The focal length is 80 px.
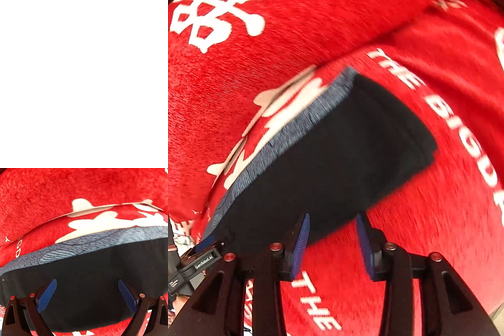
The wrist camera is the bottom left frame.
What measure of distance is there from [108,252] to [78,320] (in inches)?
5.18

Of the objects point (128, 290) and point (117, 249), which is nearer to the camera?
point (128, 290)

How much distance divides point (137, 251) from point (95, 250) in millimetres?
84

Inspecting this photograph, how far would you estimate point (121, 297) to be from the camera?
10.3 centimetres

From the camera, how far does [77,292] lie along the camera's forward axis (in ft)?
0.388

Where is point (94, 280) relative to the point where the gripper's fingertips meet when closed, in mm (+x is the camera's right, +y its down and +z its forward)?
(12, 7, -7)

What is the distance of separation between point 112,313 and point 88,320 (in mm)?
41

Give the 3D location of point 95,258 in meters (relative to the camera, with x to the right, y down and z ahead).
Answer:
(0.019, 0.011, 0.136)

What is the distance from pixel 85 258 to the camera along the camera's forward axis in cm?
13.9

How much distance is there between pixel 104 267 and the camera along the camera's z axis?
0.420ft

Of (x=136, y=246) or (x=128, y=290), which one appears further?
(x=136, y=246)

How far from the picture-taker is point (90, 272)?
12.9 centimetres

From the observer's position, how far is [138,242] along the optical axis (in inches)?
5.26

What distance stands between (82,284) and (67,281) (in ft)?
0.083

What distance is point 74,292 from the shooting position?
0.119 m

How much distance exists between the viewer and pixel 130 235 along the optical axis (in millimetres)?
139

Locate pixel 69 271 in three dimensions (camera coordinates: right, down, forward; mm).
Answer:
(-26, 34, 134)

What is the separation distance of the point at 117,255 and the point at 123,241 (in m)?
0.030

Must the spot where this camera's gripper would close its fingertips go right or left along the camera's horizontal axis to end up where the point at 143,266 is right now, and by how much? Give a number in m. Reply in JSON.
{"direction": "right", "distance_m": 0.104}

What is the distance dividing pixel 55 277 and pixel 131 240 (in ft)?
0.525

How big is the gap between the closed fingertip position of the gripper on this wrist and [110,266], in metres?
0.043

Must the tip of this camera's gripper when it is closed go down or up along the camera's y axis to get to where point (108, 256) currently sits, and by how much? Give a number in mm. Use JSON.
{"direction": "up", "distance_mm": 31}

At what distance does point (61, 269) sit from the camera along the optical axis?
13.8cm

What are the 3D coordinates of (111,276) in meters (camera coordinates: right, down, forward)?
(0.045, 0.040, 0.120)

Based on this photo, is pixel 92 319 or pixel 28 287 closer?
pixel 92 319
